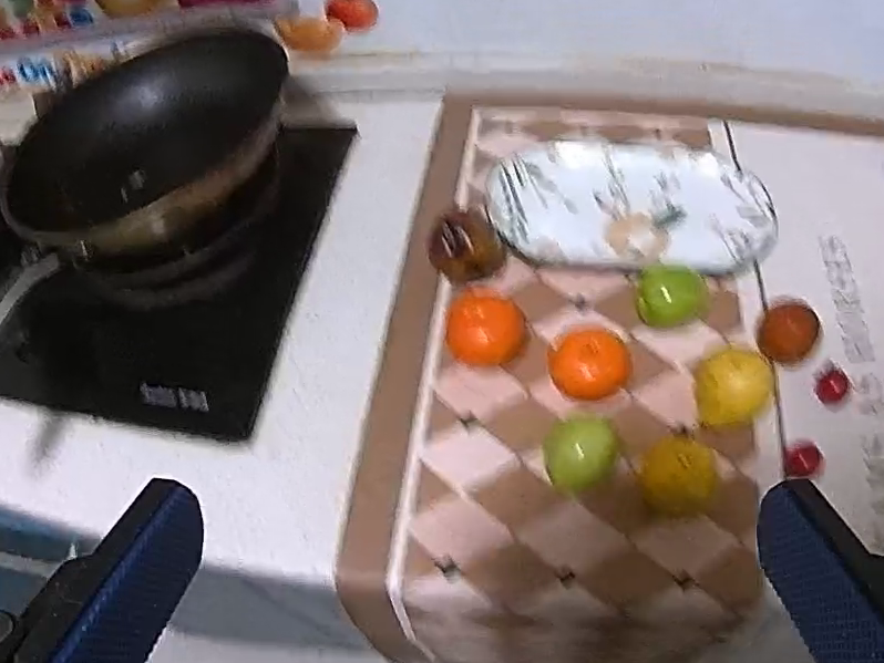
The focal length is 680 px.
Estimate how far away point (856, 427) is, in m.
0.49
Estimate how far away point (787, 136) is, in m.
0.72
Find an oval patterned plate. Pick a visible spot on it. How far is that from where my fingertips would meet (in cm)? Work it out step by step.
Where the fingertips would meet: at (476, 460), depth ~ 13.1 cm
Oval patterned plate: at (739, 220), depth ~ 62.8 cm
Ahead = object depth - fingertip depth = 62.8 - 13.1 = 49.7 cm
Right of the fingertips ~ 25.6 cm
Down from the fingertips ~ -9.7 cm
Total distance = sqrt(ahead**2 + right**2 + down**2) = sqrt(49.7**2 + 25.6**2 + (-9.7)**2) = 56.7 cm
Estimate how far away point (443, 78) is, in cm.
77.7
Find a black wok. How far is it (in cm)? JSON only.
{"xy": [146, 154], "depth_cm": 66.8}
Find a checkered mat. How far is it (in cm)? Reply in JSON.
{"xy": [506, 563], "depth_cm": 45.3}
